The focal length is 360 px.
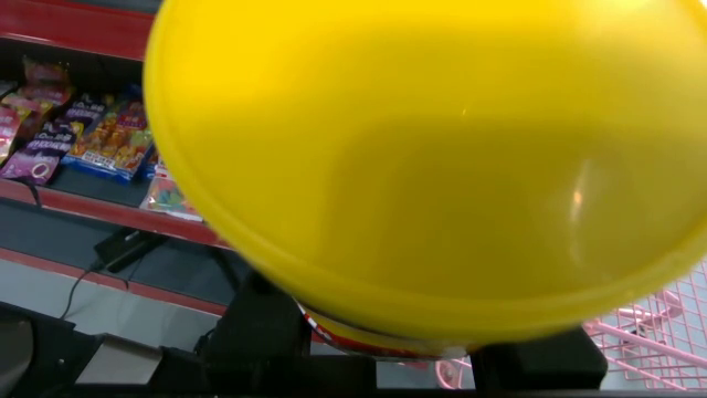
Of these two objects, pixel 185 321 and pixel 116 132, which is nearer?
pixel 116 132

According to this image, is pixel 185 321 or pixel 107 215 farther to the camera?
pixel 185 321

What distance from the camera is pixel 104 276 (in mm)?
1045

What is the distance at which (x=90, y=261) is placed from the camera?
1054mm

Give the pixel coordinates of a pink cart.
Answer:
(663, 343)

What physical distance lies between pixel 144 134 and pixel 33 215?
70.9 cm

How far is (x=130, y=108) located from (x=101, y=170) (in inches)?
6.28

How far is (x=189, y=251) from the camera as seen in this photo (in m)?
1.082

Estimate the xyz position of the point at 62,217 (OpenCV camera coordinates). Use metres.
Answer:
(-0.901, 0.057, 1.120)

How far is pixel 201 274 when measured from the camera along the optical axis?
1052mm

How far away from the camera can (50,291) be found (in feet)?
3.608

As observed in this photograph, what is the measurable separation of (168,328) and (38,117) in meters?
0.633

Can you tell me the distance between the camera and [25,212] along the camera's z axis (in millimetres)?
1139

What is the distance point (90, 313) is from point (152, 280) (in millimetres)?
228

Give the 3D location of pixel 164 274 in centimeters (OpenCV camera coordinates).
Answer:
(-55.0, 22.3, 105.7)

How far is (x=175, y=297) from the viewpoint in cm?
104.5

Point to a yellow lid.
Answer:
[443, 144]

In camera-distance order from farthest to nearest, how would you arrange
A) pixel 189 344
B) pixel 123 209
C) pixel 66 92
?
pixel 189 344 → pixel 66 92 → pixel 123 209

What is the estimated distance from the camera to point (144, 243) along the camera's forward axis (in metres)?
1.063
